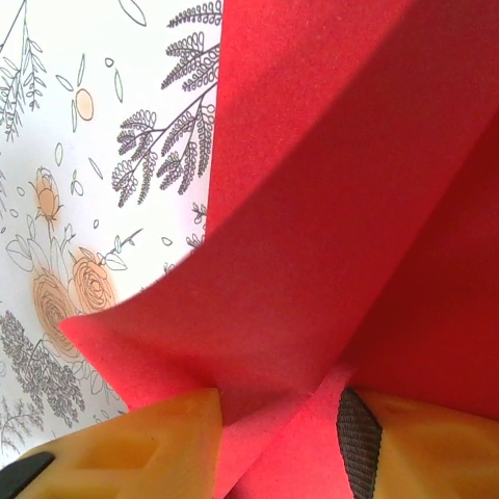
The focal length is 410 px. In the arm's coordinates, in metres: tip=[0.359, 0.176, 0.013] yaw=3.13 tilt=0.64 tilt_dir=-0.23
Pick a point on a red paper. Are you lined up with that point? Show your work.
Red paper: pixel (345, 139)
Spot straight below the gripper: (296, 397)
Gap right in the picture ≈ 0.008 m
Gap up in the picture ≈ 0.058 m
Picture right, in the arm's axes = (cos(yaw), sin(yaw)) = (cos(3.13), sin(3.13)) = (-1.000, 0.012)
Picture up, in the arm's axes = (-sin(yaw), cos(yaw)) = (-0.012, -1.000)
Move = gap right · picture right + gap up · picture up = 0.008 · (-1.000, 0.012) + 0.058 · (-0.012, -1.000) = (-0.009, -0.058) m
Goal = tip + move = (0.359, 0.176) + (-0.009, -0.058) = (0.350, 0.118) m
Distance to move = √((-0.009)² + (-0.058)²) = 0.059 m
Lined up (within 0.02 m)? 0.059 ≥ 0.02, so no
